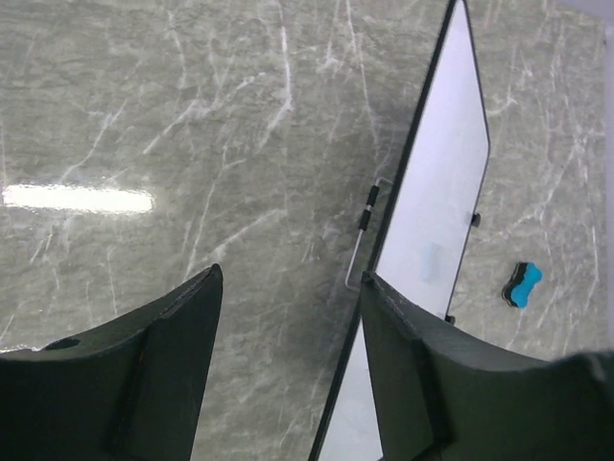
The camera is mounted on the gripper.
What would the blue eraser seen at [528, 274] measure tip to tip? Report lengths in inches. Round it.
Approx. 3 in
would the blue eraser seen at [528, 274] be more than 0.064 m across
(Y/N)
N
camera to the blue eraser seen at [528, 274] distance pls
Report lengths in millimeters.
Approx. 578 mm
